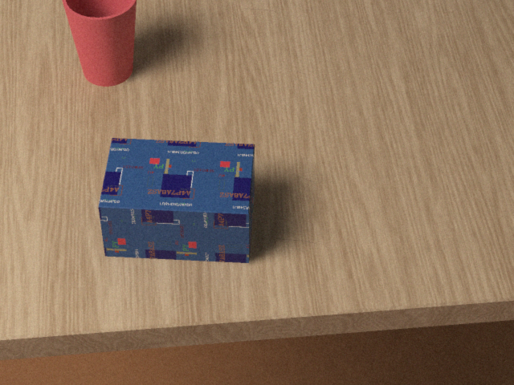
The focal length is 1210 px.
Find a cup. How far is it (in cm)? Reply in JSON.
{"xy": [104, 38], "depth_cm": 105.6}
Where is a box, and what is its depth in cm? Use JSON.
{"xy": [178, 200], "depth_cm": 93.1}
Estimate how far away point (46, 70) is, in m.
1.122
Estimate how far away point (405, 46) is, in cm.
114.8
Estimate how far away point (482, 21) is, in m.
1.174
